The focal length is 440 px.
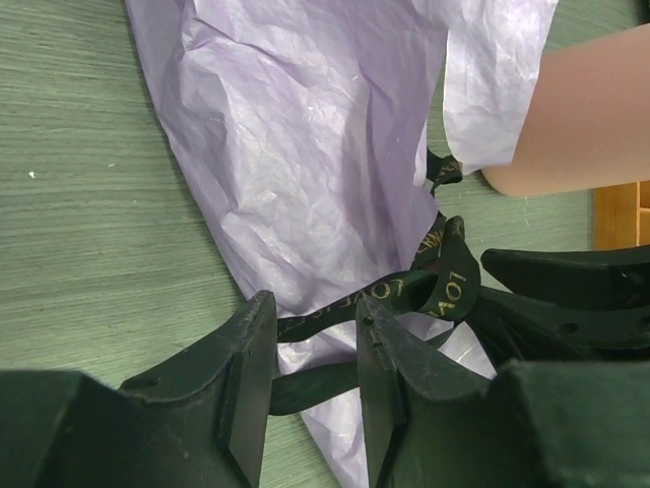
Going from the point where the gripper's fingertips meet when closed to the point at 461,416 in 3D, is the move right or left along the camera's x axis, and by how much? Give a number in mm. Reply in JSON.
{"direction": "right", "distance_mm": 18}

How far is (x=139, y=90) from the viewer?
9.41 inches

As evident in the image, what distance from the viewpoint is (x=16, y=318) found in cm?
20.8

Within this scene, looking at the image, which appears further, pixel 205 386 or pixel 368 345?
pixel 368 345

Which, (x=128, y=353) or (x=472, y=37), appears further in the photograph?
(x=128, y=353)

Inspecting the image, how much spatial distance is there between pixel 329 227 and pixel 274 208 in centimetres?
3.5

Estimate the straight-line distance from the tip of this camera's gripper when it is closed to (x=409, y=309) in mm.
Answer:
79

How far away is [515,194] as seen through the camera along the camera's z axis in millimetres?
411

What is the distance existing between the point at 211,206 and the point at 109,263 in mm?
64

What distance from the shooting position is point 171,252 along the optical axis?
9.83 inches

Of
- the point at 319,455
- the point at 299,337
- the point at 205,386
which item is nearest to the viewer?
the point at 205,386

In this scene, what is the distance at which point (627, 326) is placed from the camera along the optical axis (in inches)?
6.38

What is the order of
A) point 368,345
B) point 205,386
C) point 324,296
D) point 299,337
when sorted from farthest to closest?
point 324,296
point 299,337
point 368,345
point 205,386

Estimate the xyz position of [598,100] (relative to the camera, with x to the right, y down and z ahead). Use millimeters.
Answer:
(192, -101, 307)

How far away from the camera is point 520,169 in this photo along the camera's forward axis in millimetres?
369

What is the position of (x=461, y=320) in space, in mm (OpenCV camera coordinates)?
(70, 39, 226)

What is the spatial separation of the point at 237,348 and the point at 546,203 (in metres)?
0.47

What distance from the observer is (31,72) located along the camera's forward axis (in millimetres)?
211

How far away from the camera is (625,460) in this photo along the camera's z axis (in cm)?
2.9

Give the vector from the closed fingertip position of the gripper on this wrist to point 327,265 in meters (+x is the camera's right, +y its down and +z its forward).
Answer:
(0.005, -0.006, 0.102)

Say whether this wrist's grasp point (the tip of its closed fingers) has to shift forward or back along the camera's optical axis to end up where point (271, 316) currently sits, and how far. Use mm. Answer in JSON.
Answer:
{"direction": "back", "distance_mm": 22}

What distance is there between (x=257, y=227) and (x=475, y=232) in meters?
0.25

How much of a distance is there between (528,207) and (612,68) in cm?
17.7

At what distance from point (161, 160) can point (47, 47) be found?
7.5 cm

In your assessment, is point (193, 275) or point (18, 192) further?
point (193, 275)

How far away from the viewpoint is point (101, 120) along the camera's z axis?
22.8 centimetres

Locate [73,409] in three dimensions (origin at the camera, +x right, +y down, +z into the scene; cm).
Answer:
(-2.0, 1.3, 3.3)
